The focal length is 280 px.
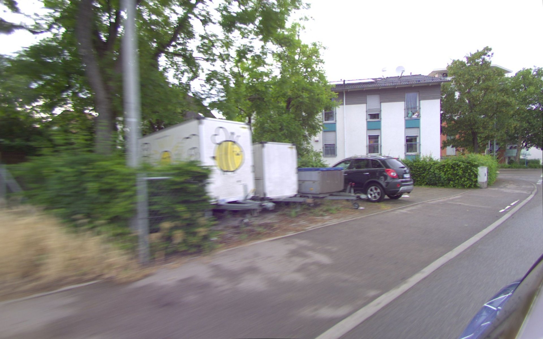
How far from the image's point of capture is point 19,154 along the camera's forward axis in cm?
1106

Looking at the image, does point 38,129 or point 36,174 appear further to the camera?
point 38,129

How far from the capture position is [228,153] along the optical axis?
22.3ft

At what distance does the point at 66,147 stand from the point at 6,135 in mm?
11572

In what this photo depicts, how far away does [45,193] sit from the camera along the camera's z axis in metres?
4.33

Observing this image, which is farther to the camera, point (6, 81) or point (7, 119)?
point (7, 119)

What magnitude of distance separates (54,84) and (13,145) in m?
3.36

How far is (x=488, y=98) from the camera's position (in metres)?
24.0

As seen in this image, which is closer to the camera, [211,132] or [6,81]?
[211,132]

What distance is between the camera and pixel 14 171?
4380 mm

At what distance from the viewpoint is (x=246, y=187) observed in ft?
23.2

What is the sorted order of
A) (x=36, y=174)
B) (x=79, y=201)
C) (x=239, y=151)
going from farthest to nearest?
(x=239, y=151) → (x=36, y=174) → (x=79, y=201)

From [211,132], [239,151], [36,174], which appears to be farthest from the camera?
[239,151]

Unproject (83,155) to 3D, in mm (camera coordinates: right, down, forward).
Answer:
(-2731, -152, 4149)

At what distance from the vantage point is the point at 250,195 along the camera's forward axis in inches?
281

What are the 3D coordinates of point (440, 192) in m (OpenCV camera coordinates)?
(8.59, 1.26, 13.95)

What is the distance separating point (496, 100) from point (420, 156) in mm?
15373

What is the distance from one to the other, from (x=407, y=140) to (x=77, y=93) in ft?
85.3

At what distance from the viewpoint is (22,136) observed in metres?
12.0

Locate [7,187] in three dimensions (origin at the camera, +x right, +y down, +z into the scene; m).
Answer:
(-4.47, 0.35, 4.83)

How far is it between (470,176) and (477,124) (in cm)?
1110

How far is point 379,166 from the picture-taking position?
10.6 metres

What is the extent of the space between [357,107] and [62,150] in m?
22.9
